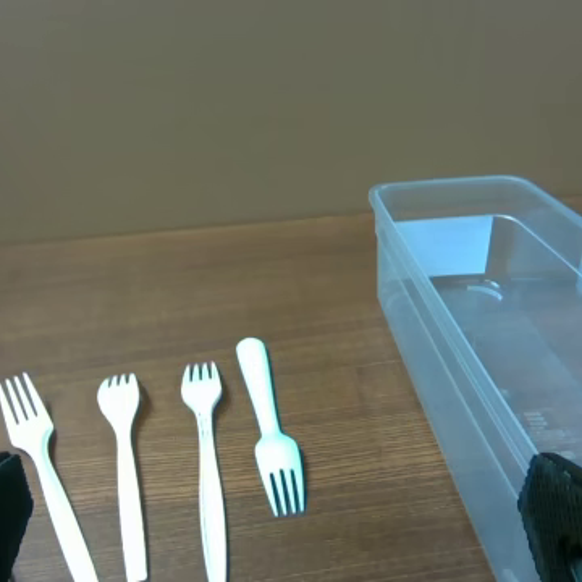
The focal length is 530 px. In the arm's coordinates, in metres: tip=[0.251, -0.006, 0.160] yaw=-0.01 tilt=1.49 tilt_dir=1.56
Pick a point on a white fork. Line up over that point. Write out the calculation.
White fork: pixel (28, 421)
Spot straight below the gripper: below the picture
Gap right in the picture ≈ -0.180 m
Gap up in the picture ≈ 0.197 m
Picture right, in the arm's axes = (cos(yaw), sin(yaw)) = (cos(-0.01), sin(-0.01)) = (1.000, -0.010)
Picture up, in the arm's axes = (-sin(yaw), cos(yaw)) = (0.010, 1.000)
Move = gap right * picture right + gap up * picture up = -0.180 * (1.000, -0.010) + 0.197 * (0.010, 1.000) = (-0.178, 0.199) m
Target = tip + move = (0.251, -0.006) + (-0.178, 0.199) = (0.073, 0.193) m
Distance to move = sqrt((-0.178)^2 + 0.199^2) = 0.267 m
Already lined up (within 0.02 m)? 0.267 >= 0.02, so no
